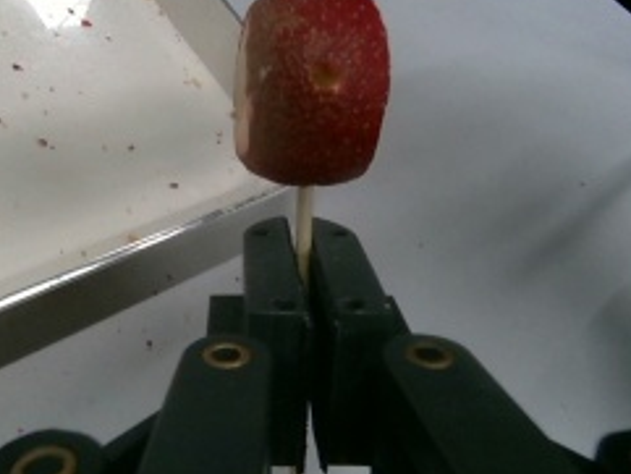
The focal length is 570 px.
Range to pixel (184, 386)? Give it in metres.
Somewhere near 0.062 metres.
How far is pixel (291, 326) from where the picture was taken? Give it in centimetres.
7.6 centimetres or so.
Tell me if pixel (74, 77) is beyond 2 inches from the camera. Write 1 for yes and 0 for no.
1
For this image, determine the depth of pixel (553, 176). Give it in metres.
It's about 0.242 metres away.
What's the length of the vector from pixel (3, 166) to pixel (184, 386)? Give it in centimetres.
9.4 centimetres
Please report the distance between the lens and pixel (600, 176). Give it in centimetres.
The camera is 25.8 centimetres from pixel (600, 176).
